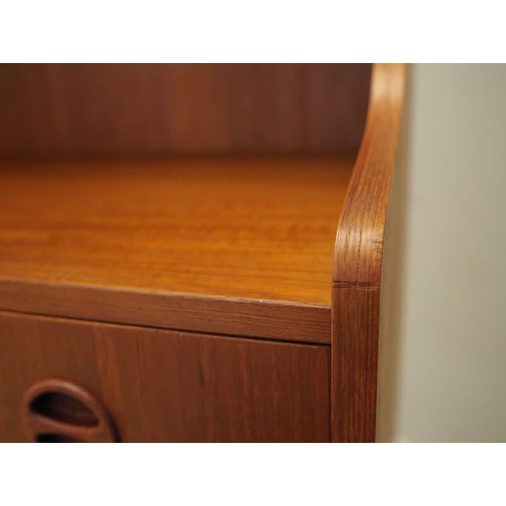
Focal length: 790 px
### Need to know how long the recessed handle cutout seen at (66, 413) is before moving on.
5.0 centimetres

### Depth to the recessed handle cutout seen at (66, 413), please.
41.5 centimetres

